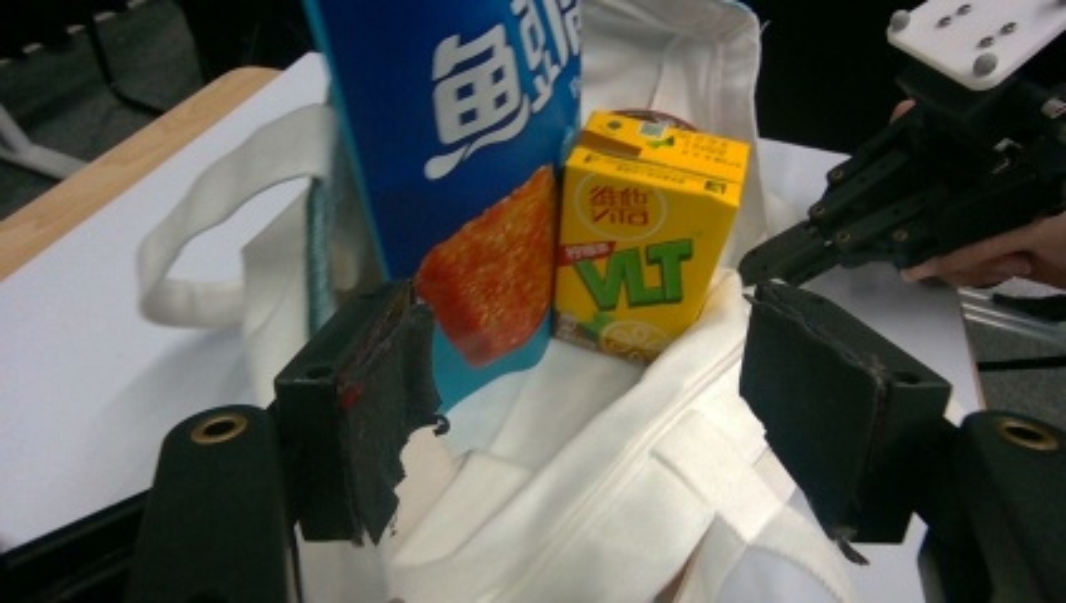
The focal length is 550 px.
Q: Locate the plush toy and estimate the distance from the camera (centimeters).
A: not in frame
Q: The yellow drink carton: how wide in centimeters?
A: 6.2
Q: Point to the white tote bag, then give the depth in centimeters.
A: [604, 491], 16.5 cm
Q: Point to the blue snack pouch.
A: [428, 124]
